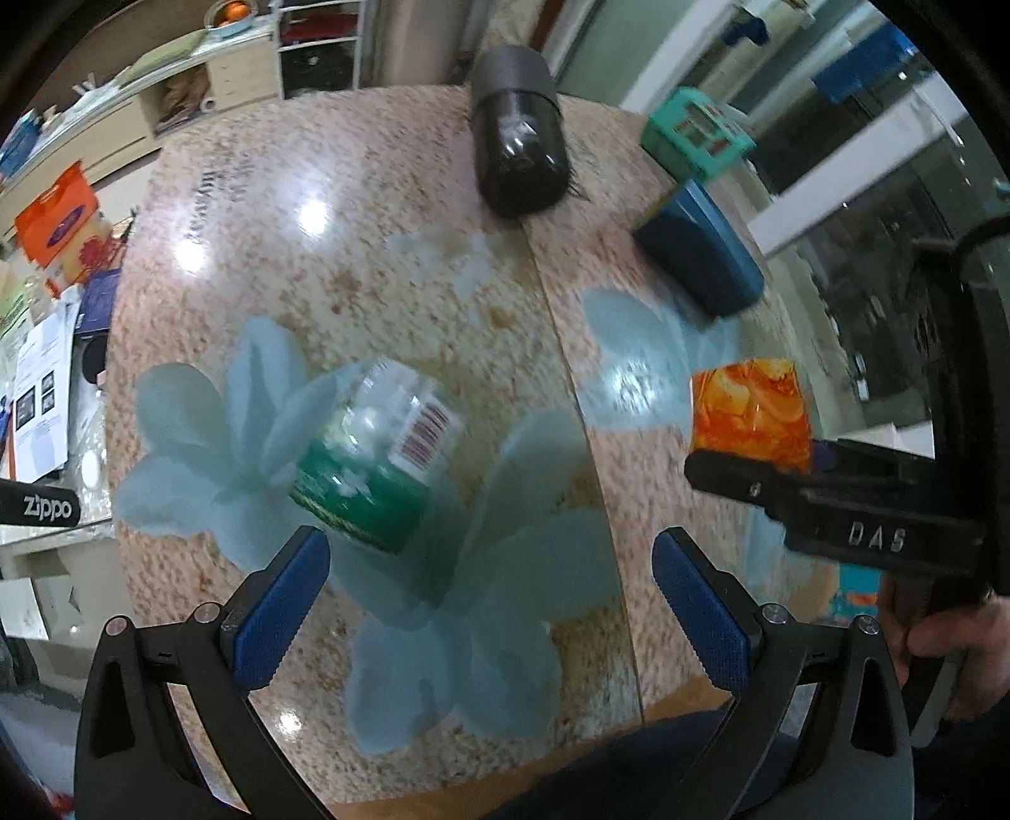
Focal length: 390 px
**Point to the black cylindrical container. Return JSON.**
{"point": [518, 133]}

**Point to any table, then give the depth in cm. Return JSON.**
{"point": [379, 253], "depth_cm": 23.0}

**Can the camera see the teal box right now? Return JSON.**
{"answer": true}

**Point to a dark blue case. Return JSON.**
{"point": [701, 253]}

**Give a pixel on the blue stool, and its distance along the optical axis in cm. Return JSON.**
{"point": null, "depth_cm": null}

